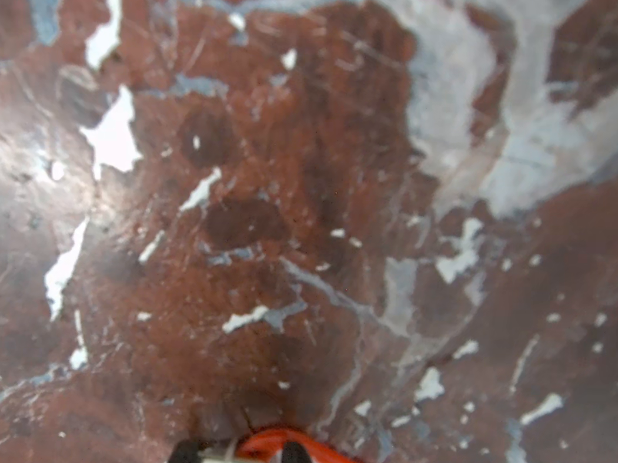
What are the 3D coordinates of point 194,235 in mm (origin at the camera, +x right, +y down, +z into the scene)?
(-22, 1, 72)

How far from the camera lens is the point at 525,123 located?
0.240ft

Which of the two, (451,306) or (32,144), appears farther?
(451,306)

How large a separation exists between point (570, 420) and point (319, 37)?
101mm

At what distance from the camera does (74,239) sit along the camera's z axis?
0.07 meters

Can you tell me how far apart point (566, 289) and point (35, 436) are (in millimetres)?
122

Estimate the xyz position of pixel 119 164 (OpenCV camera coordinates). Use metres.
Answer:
(-0.033, -0.011, 0.064)

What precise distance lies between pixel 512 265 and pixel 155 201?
0.225ft

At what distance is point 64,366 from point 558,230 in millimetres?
103

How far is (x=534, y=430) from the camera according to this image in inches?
4.21

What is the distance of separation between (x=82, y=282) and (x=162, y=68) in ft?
0.14

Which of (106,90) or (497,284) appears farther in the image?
(497,284)

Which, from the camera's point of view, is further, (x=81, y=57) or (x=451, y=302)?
(x=451, y=302)

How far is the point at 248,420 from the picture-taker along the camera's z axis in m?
0.09

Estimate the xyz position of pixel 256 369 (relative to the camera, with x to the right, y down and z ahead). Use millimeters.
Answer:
(-12, 29, 87)

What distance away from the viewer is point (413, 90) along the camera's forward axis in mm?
68

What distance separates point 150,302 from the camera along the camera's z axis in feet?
0.25

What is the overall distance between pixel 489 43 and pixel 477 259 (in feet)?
0.12

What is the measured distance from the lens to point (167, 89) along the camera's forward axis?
0.199 feet

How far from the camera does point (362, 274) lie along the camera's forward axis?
8.1 cm

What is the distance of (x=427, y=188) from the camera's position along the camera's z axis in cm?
7.5
